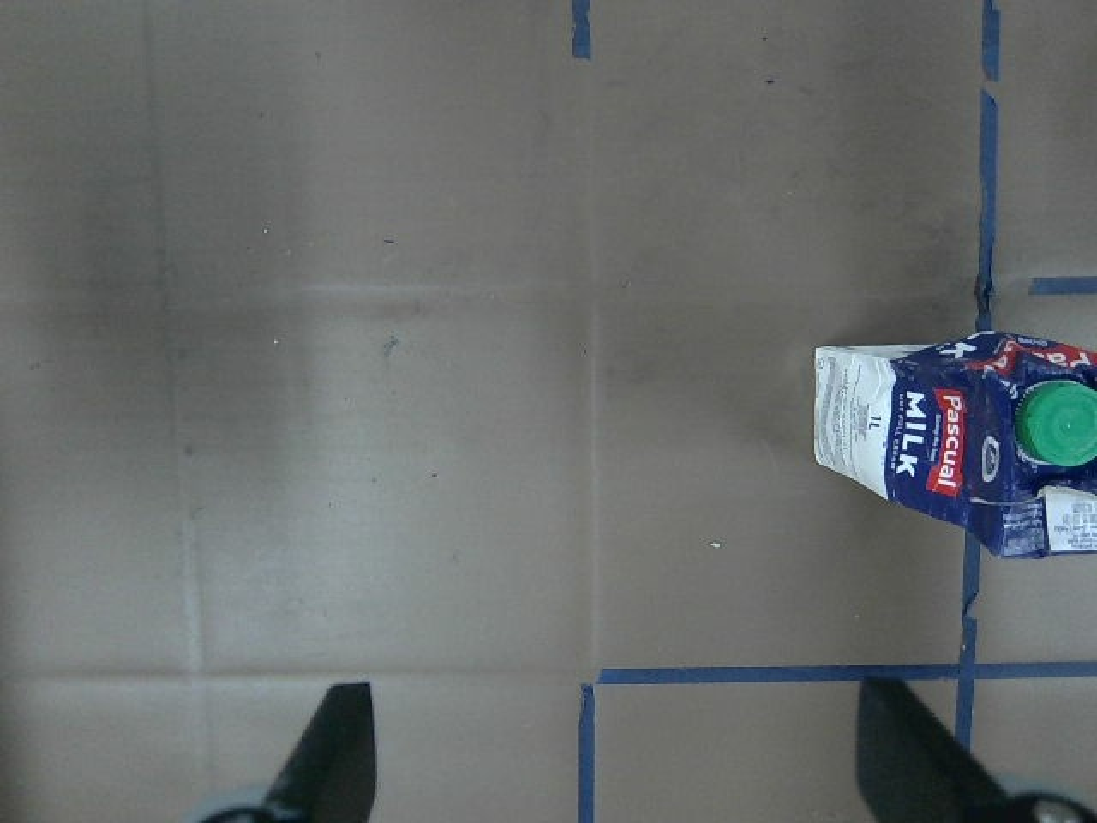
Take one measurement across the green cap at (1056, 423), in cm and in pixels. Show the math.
Real size ≈ 3.0 cm
Endpoints: (1056, 381), (1056, 463)
Size in the image = 463 - 381 = 82 px
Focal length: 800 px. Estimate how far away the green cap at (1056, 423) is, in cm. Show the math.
Distance = focal length * real size / size in the image = 800 * 3.0 / 82 = 29.3 cm
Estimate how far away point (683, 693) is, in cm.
49.7
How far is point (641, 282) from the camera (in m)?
0.47
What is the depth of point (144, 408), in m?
0.48
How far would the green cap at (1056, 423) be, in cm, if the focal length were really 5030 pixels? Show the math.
Distance = focal length * real size / size in the image = 5030 * 3.0 / 82 = 184.0 cm
